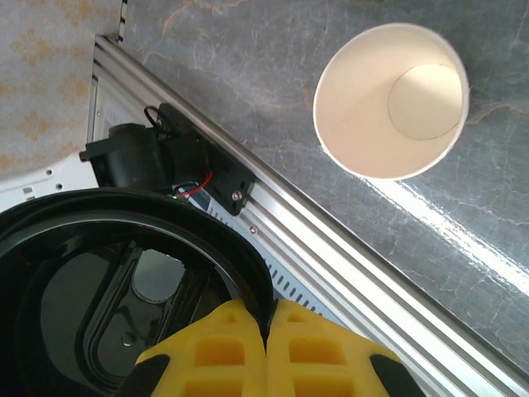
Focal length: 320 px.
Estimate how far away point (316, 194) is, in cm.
35.9
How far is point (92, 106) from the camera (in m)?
0.624
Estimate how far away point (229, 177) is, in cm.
42.5
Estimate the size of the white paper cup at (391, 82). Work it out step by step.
Physical span ≈ 8.6 cm
Opposite edges: (385, 178), (396, 24)
Span in the image = √((396 - 385)² + (178 - 24)²) = 154 px
